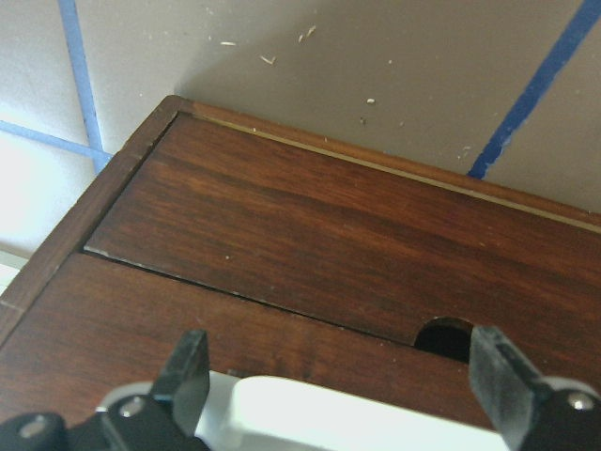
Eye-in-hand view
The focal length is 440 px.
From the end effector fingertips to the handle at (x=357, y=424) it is 38 mm.
